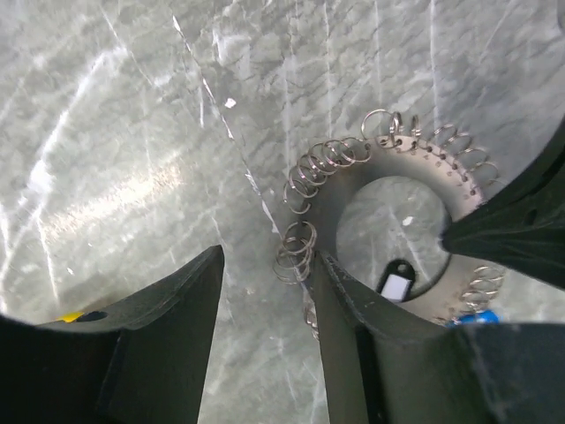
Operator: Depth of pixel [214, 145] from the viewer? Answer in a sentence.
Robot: The estimated depth of pixel [214, 145] from the camera is 21.7 cm.
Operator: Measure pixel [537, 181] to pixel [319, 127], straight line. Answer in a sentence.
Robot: Pixel [537, 181] and pixel [319, 127] sit about 12.3 cm from each other.
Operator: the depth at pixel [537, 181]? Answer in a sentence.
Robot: Pixel [537, 181] lies at roughly 15.8 cm from the camera.
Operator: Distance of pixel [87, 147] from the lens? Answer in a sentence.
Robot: Looking through the camera, pixel [87, 147] is about 20.7 cm away.
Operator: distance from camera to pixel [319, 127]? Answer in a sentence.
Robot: The depth of pixel [319, 127] is 22.6 cm.
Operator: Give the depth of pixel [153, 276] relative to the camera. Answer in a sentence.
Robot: Relative to the camera, pixel [153, 276] sits at a depth of 21.7 cm.
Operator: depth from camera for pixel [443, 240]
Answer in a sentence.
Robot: In this image, the depth of pixel [443, 240] is roughly 22.1 cm.
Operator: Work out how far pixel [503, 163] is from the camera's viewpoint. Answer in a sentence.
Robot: Pixel [503, 163] sits 24.7 cm from the camera.
